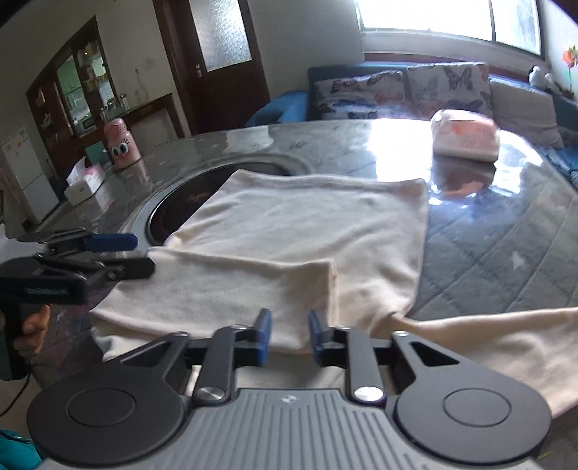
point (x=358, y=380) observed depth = 6.1 cm
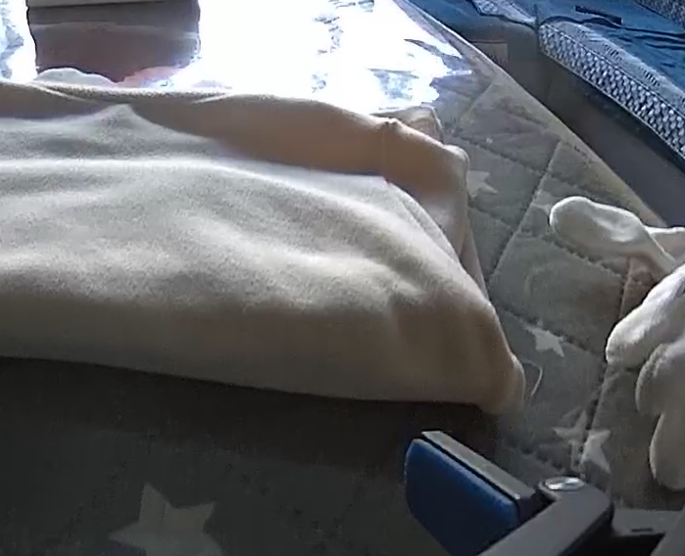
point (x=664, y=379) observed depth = 19.5 cm
